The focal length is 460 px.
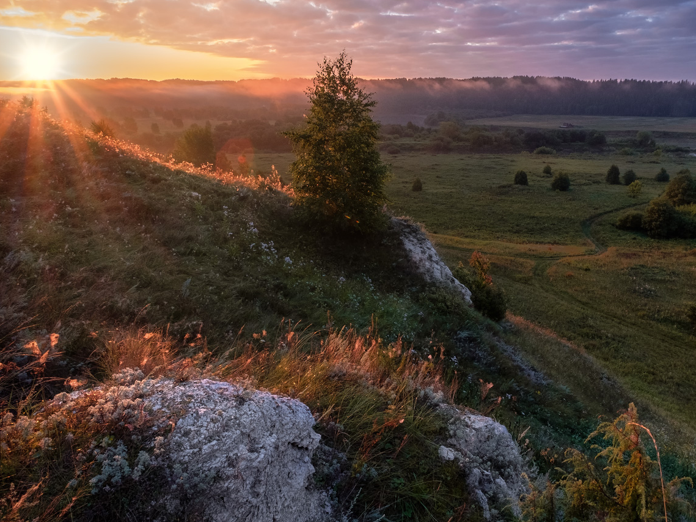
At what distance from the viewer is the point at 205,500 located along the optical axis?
348 centimetres

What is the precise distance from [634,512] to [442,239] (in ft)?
143

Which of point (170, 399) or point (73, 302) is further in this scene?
point (73, 302)

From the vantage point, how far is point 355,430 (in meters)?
4.62

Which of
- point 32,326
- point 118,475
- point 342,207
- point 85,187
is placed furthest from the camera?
point 342,207

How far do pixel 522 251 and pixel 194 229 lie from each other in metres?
35.4

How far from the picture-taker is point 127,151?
761 inches

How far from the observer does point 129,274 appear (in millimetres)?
11571

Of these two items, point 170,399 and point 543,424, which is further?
point 543,424

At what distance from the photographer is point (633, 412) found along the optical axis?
12.1ft

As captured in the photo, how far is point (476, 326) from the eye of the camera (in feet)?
57.6

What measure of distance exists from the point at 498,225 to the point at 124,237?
4580 centimetres

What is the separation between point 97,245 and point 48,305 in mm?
5113

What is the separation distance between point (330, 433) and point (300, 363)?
54.6 inches

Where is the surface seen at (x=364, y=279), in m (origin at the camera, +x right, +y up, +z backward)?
(0.80, -0.70, -18.27)

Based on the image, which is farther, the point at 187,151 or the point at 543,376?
the point at 187,151

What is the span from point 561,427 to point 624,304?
77.6ft

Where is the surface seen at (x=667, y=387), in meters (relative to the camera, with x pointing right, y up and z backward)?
(15.72, -6.21, -20.64)

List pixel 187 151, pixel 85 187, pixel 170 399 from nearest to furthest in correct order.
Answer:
pixel 170 399
pixel 85 187
pixel 187 151

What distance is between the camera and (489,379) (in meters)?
13.5

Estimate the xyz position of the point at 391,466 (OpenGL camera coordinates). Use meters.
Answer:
(0.44, -1.92, -4.36)

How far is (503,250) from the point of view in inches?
1704

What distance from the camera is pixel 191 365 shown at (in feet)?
17.2
